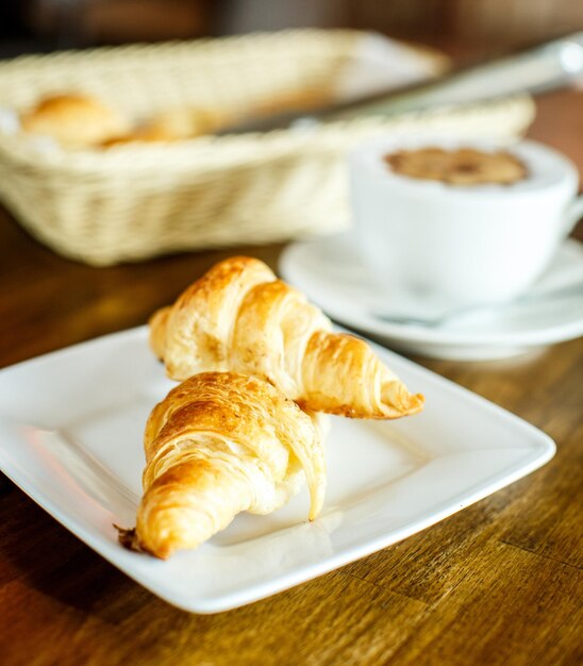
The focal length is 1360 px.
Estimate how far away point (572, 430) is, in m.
0.533
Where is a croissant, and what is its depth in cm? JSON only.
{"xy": [273, 344], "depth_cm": 48.6}
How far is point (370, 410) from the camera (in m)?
0.476
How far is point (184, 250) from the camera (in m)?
0.688
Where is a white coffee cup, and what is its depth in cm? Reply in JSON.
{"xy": [461, 223], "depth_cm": 59.3}
